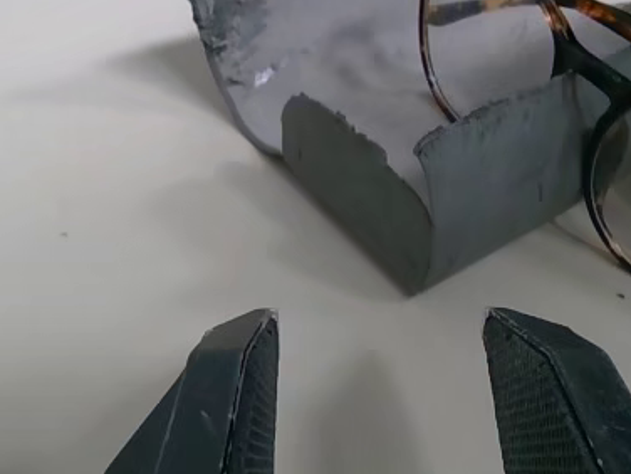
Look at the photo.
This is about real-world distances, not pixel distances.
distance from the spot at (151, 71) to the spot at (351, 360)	115 mm.
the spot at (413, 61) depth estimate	201 mm.
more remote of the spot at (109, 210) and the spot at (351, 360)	The spot at (109, 210).
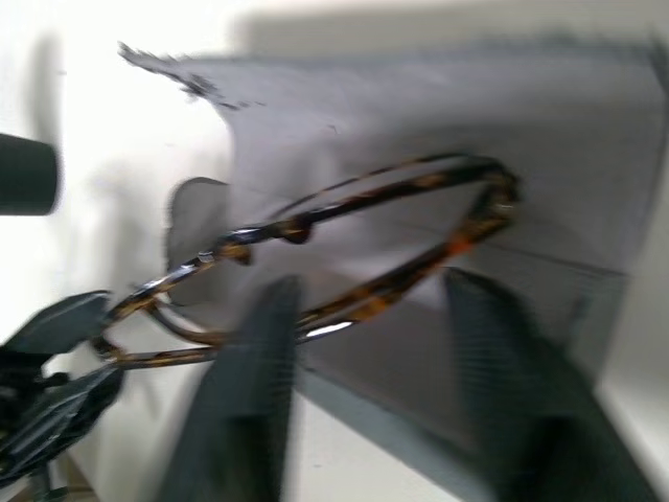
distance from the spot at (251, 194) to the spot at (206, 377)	97 mm.
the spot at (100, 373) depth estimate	167 mm.
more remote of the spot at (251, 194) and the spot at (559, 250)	The spot at (251, 194).
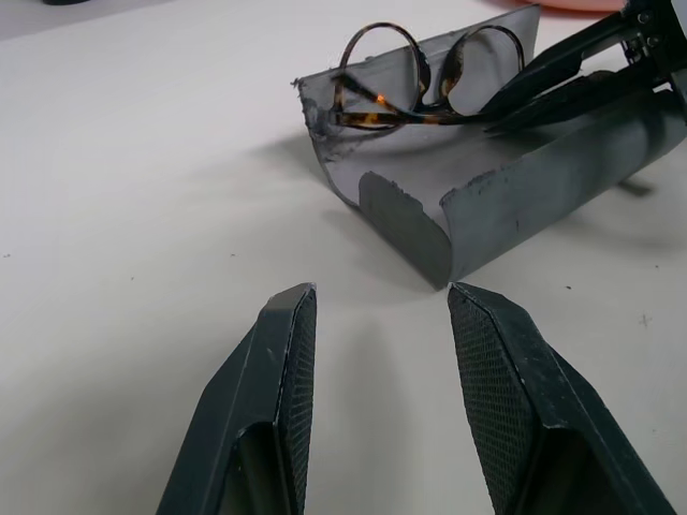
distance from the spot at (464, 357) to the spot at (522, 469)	40 mm.
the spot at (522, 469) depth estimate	65 mm.
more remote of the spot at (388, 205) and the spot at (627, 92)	The spot at (627, 92).
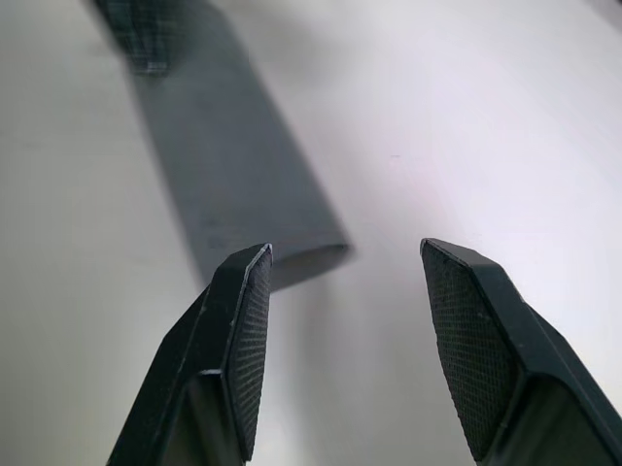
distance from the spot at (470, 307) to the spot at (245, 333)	41 mm.
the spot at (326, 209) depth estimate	174 mm.
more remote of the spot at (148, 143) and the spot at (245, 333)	The spot at (148, 143).
